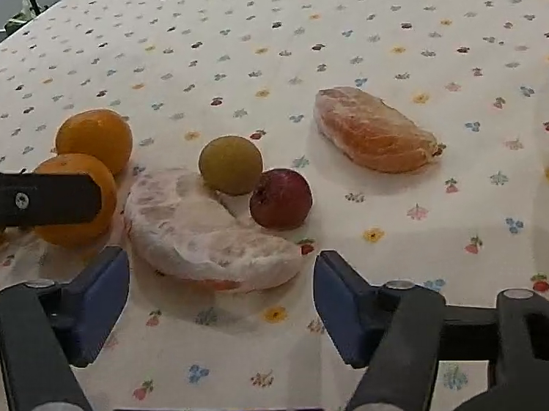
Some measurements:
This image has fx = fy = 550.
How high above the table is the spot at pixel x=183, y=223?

1.5 cm

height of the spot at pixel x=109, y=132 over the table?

2.5 cm

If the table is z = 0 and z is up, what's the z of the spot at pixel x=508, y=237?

0.0 cm

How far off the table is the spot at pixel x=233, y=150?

1.9 cm

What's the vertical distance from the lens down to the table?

14.9 cm

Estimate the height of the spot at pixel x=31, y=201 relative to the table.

6.5 cm

